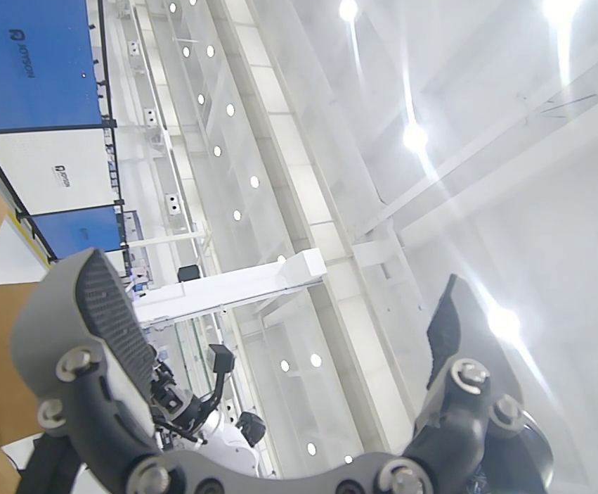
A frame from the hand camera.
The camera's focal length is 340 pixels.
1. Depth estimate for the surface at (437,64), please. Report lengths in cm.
about 390.7 cm
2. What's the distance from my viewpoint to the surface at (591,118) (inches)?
about 114.2 in
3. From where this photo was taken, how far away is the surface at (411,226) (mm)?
about 4707 mm
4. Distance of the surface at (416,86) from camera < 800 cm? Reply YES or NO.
YES
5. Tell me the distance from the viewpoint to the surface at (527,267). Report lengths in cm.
about 360.6 cm
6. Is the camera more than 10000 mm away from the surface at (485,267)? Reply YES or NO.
NO
